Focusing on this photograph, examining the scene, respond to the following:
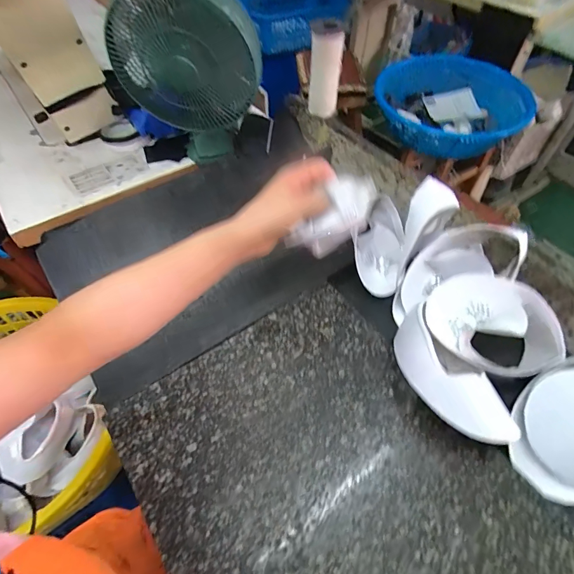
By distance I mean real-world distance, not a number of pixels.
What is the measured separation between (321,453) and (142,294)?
0.853 ft

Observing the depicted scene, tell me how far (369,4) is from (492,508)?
1.90 m

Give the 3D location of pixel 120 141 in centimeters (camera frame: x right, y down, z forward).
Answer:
(-35.9, -31.4, 78.2)

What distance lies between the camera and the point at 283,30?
1461 millimetres

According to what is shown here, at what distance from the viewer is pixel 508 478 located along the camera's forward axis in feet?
1.29

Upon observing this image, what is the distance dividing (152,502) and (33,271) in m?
0.56

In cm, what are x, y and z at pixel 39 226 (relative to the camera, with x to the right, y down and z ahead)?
(-44.5, -10.9, 65.2)

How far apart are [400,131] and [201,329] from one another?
3.214 ft

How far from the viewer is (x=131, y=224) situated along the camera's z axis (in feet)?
2.18

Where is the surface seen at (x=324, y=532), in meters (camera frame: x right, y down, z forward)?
(0.038, 0.246, 0.364)

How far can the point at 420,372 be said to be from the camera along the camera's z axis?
401 mm

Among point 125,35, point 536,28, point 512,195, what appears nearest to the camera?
point 125,35

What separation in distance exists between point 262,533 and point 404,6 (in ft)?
6.63

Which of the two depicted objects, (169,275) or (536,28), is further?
(536,28)

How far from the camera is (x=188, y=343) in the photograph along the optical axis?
1.605 ft

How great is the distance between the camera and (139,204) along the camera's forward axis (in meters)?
0.67

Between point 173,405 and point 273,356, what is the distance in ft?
0.45

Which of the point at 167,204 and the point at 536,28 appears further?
the point at 536,28

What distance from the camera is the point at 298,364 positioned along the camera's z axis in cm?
47.1

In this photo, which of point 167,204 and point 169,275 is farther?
point 167,204

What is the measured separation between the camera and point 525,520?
371 mm

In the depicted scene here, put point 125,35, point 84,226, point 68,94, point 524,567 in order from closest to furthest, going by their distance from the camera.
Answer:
point 524,567, point 125,35, point 84,226, point 68,94

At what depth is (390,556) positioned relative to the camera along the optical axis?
0.35 m
